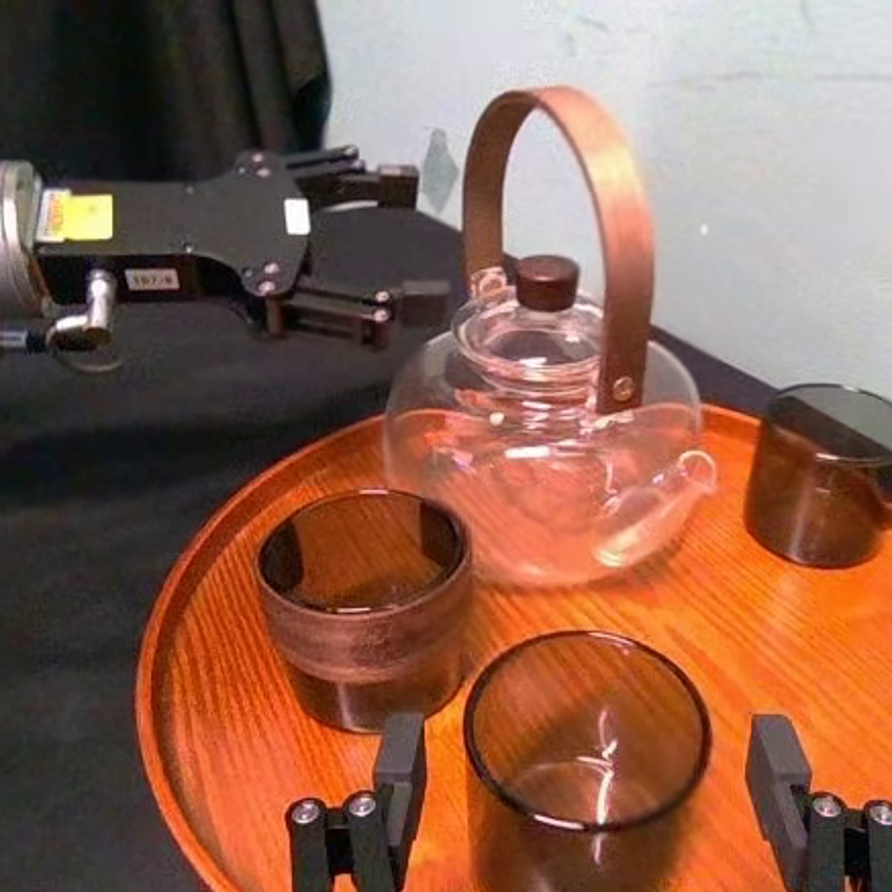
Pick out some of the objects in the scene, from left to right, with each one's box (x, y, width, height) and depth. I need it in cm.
brown glass cup: [257, 490, 215, 243]; 31.8 cm
clear glass teapot: [384, 88, 332, 498]; 31.0 cm

